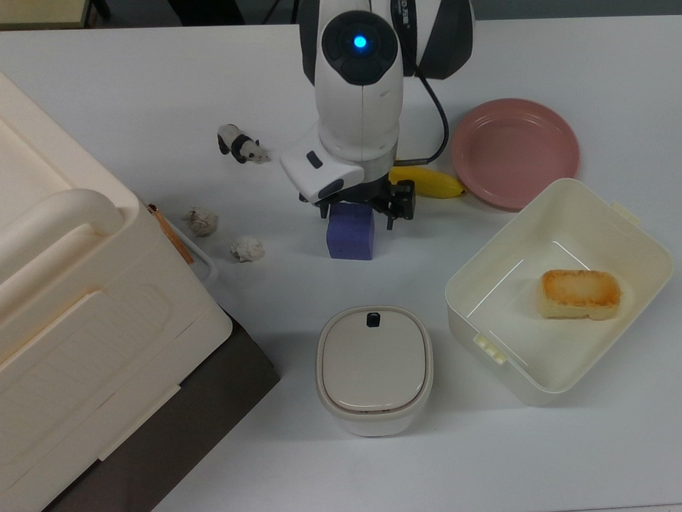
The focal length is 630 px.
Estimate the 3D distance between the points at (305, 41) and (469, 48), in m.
0.171
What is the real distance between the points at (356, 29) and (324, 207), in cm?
32.1
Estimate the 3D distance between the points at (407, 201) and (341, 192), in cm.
9.0
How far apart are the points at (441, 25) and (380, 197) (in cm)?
23.9
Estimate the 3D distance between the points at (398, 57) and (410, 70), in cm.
9.4
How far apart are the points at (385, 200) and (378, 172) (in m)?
0.126
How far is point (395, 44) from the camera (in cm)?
57.6
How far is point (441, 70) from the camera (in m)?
0.671
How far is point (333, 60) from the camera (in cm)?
56.2
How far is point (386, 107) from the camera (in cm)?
60.0
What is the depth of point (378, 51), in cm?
56.8
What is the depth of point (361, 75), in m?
0.564
